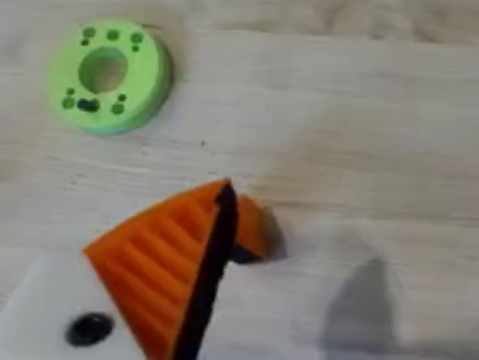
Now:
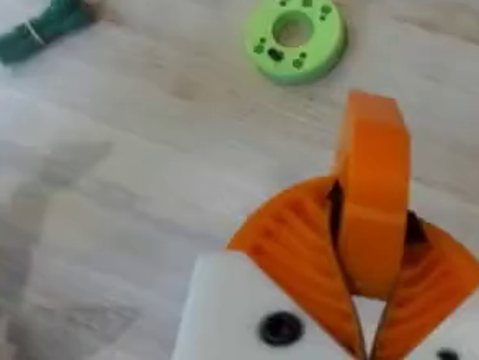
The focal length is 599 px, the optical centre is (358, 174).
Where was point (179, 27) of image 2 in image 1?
out of view
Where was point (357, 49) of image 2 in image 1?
[186, 74]
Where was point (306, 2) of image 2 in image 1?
[112, 35]
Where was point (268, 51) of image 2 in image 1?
[79, 103]
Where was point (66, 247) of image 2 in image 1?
out of view
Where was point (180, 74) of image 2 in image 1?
out of view
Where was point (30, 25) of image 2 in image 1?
out of view
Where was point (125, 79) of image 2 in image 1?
out of view
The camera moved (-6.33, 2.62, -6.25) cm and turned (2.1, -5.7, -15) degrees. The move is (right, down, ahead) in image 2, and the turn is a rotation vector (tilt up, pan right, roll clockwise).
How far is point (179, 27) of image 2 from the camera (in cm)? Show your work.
In image 1: out of view, so can't triangulate
Estimated depth: about 55.9 cm
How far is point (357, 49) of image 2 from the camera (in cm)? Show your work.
In image 1: (186, 74)
Lens distortion: small
With the camera's turn undone = (186, 74) rotated by (-2.1, 5.7, 15) degrees = (277, 66)
Shift in x = 277 - 357 = -80 px
Pixels from centre = 277 - 358 = -81 px
Depth = (focal length * move right - pixels from centre * move ahead) / shift = (599 * (-6.33) - (-81) * (-6.25)) / (-80) = (-3791.67 - 506.25) / (-80) = -4297.92 / (-80) = 53.7 cm
